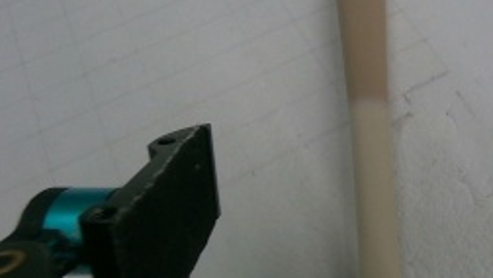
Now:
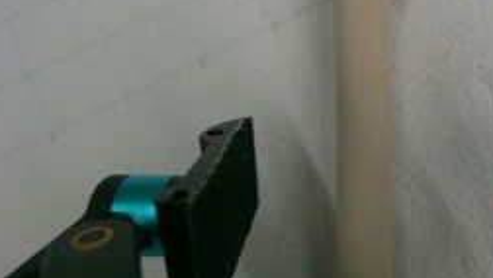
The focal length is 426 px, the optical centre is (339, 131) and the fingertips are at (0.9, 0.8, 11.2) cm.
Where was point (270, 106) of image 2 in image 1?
[305, 204]
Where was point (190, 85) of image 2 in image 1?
[243, 190]
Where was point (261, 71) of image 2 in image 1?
[296, 178]
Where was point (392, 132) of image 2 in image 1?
[396, 220]
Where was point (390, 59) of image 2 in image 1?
[393, 167]
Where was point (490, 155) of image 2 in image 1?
[473, 236]
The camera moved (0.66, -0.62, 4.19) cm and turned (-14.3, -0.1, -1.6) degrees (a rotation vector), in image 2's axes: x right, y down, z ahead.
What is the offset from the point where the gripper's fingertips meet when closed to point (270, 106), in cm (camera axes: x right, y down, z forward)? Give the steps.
In image 1: (305, 204)
Lens distortion: small
With the camera's turn undone = (305, 204) rotated by (14.3, 0.1, 1.6) degrees = (306, 96)
Disparity in x = 306 - 270 = 36 px
Pixels from centre = 306 - 339 = -33 px
Depth = (focal length * move right - pixels from centre * move ahead) / disparity = (426 * 0.66 - (-33) * 4.19) / 36 = (281.16 - (-138.27)) / 36 = 419.43 / 36 = 11.7 cm
Right of the camera = (x - centre x) * depth / focal length = (270 - 339) * 11.7 / 426 = -1.9 cm
Down from the camera = (y - centre y) * depth / focal length = (106 - 131) * 11.7 / 426 = -0.7 cm
From the fingertips = (right, down, depth) - fingertips = (-1.9, -0.7, 11.7) - (0.9, 0.8, 11.2) = (-2.8, -1.5, 0.5) cm
Between the fingers? maybe
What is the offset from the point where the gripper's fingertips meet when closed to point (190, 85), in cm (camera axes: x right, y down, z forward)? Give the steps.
In image 1: (243, 190)
Lens distortion: small
With the camera's turn undone = (243, 190) rotated by (14.3, 0.1, 1.6) degrees = (244, 80)
Disparity in x = 244 - 190 = 54 px
Pixels from centre = 244 - 339 = -95 px
Depth = (focal length * move right - pixels from centre * move ahead) / disparity = (426 * 0.66 - (-95) * 4.19) / 54 = (281.16 - (-398.05)) / 54 = 679.21 / 54 = 12.6 cm
Right of the camera = (x - centre x) * depth / focal length = (190 - 339) * 12.6 / 426 = -4.4 cm
Down from the camera = (y - centre y) * depth / focal length = (85 - 131) * 12.6 / 426 = -1.4 cm
From the fingertips = (right, down, depth) - fingertips = (-4.4, -1.4, 12.6) - (0.9, 0.8, 11.2) = (-5.3, -2.2, 1.4) cm
Between the fingers? no
